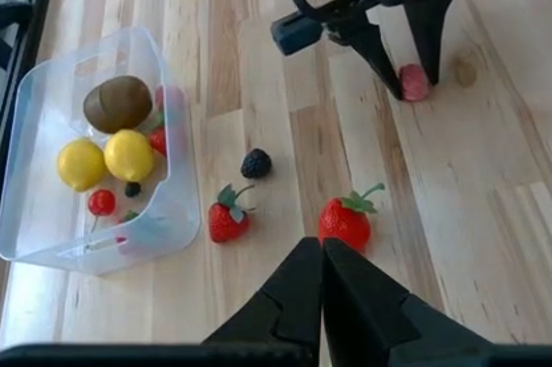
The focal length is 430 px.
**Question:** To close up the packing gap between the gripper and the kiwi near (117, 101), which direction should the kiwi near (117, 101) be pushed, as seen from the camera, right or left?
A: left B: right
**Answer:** B

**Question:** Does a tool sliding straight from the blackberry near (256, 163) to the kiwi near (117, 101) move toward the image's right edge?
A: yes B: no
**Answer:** B

